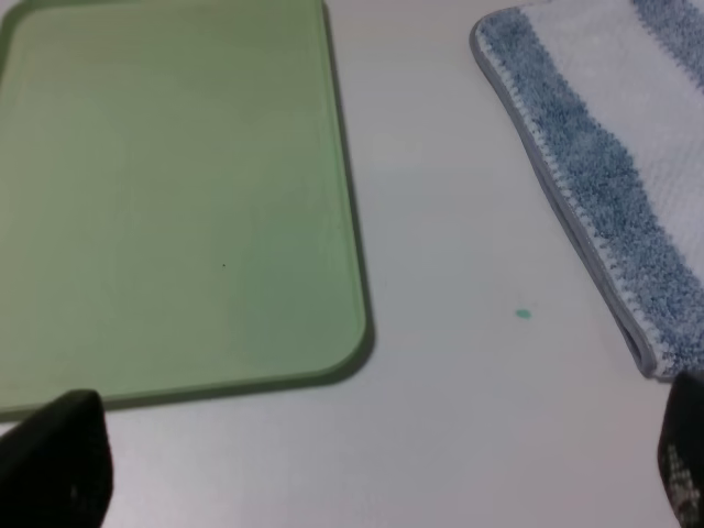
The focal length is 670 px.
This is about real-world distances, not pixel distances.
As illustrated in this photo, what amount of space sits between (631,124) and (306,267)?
10.35 inches

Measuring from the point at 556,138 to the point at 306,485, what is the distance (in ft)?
0.966

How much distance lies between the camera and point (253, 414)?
1.224ft

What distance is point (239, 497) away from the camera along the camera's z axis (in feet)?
1.139

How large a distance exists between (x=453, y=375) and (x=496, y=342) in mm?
34

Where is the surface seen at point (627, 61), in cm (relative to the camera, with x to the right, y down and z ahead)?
(21.5, -15.6, 52.6)

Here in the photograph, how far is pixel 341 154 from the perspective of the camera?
48.1 cm

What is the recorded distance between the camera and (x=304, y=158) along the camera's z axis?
481mm

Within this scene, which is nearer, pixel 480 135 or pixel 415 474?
pixel 415 474

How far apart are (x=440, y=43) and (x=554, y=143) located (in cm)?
14.3

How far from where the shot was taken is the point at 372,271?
1.398 ft

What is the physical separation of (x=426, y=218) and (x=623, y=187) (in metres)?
0.132

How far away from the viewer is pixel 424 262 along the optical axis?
0.429 metres

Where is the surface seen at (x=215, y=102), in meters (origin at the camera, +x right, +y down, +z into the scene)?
(-0.105, -0.121, 0.515)

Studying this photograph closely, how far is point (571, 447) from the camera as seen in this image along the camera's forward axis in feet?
1.177

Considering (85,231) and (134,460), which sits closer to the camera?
(134,460)

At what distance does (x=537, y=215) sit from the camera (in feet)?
1.476

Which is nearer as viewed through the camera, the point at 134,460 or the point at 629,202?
the point at 134,460

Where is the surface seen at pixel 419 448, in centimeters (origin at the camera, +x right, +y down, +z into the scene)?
(3.6, 10.1, 36.0)

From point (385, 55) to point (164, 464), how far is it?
358 millimetres

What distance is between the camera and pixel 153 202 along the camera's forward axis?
18.08 inches
